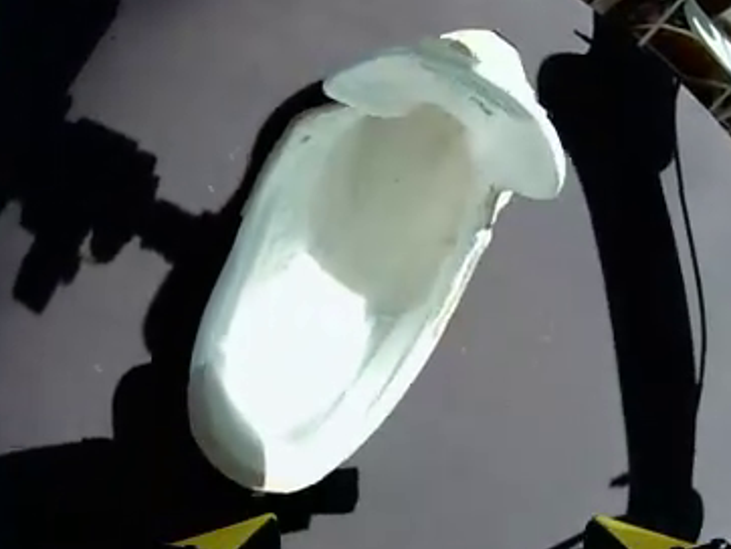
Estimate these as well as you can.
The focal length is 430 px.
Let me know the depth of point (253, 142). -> 25.6 cm
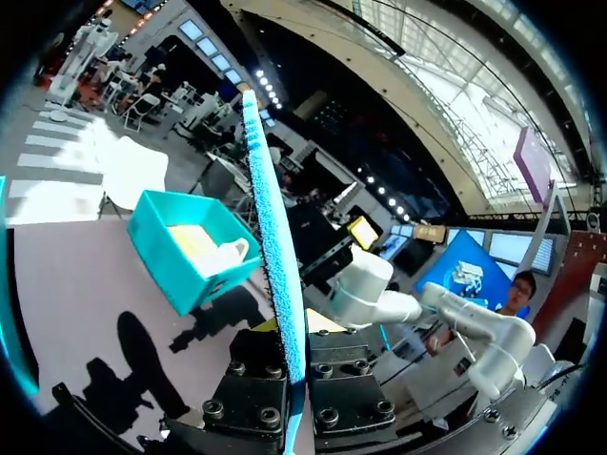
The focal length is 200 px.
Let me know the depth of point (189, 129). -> 454.4 cm
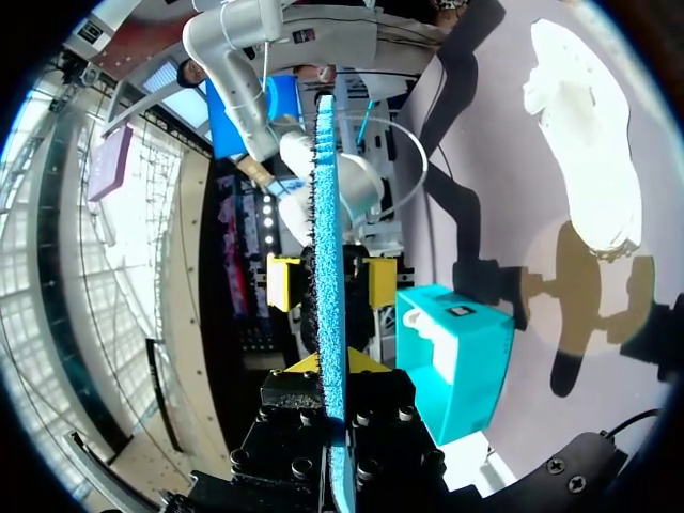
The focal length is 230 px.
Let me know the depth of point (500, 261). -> 35.9 cm
